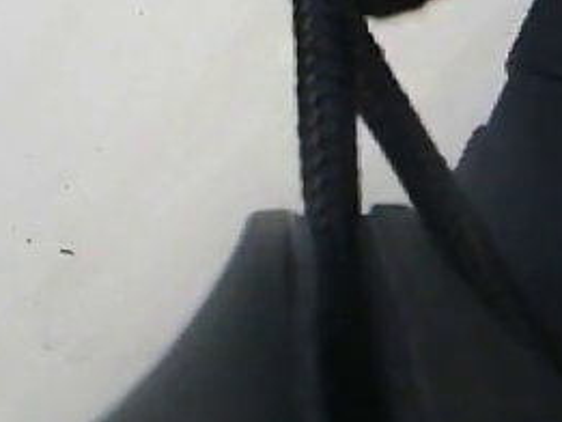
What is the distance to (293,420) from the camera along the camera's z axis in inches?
3.00

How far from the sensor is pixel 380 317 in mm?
92

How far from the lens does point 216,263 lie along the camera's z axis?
0.284 m

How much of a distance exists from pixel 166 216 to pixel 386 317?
0.211 metres

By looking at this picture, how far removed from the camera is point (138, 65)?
325 millimetres

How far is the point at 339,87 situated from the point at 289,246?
0.026 m

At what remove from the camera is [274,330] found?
0.295ft

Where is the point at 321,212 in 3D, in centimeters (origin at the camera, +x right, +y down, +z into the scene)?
(0.4, 0.0, 11.4)

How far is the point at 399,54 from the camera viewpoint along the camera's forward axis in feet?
0.907

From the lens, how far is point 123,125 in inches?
12.55

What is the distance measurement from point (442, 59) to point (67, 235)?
12.2 centimetres

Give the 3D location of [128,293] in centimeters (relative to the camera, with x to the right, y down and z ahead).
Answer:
(-4.1, 2.2, 29.5)

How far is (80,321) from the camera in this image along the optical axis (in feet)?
0.987

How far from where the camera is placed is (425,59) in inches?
10.70

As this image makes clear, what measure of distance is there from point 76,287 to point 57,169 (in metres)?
0.041

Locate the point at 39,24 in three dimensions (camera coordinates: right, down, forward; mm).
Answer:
(-81, -63, 356)

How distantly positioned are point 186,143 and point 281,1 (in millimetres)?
49

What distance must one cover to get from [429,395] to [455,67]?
0.196m
